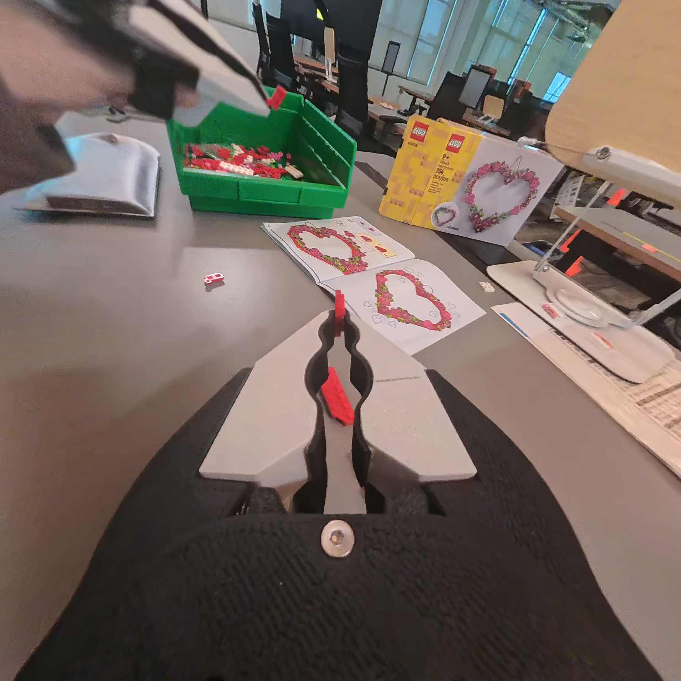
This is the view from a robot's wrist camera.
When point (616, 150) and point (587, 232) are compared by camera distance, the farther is point (587, 232).
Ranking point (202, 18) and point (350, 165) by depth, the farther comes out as point (350, 165).
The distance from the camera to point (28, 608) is 115 mm.
